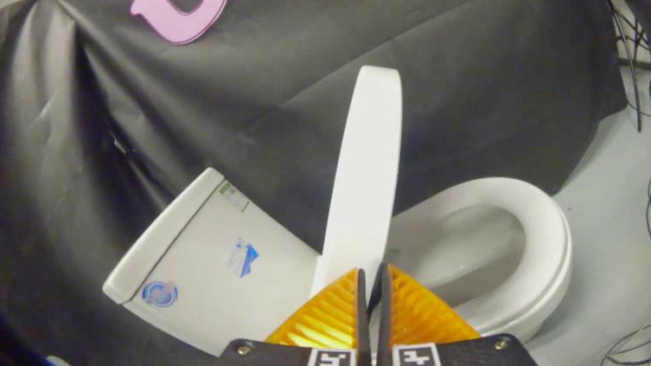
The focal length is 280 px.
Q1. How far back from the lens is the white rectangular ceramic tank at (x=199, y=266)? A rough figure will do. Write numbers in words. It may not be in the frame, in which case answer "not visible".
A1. Three hundred seventy-nine millimetres.

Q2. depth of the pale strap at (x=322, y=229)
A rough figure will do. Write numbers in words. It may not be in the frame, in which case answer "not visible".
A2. not visible

